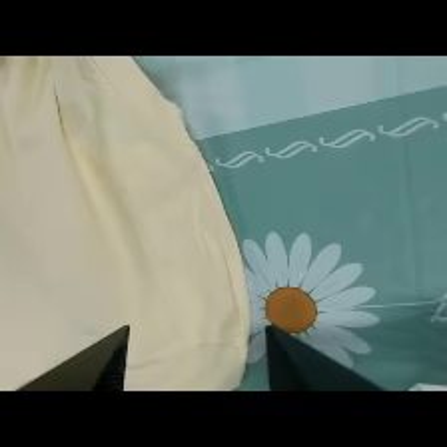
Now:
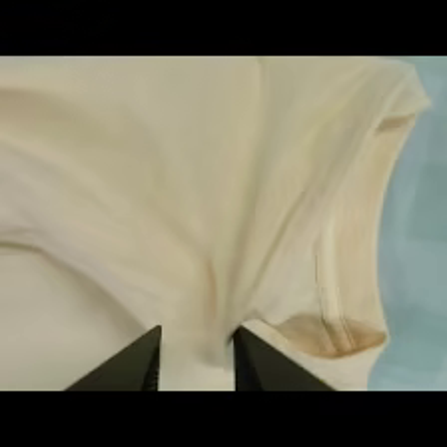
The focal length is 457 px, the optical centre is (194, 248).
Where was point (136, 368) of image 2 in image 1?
on the gripper
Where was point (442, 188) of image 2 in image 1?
out of view
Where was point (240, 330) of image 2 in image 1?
on the gripper
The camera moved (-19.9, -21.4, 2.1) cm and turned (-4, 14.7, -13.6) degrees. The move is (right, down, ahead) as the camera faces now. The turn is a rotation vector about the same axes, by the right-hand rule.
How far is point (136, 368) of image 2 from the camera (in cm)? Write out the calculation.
Match in image 1: it moves with the camera, so can't triangulate
Depth ≈ 14.8 cm
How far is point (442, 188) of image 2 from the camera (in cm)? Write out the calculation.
Match in image 1: out of view, so can't triangulate
Depth ≈ 23.9 cm
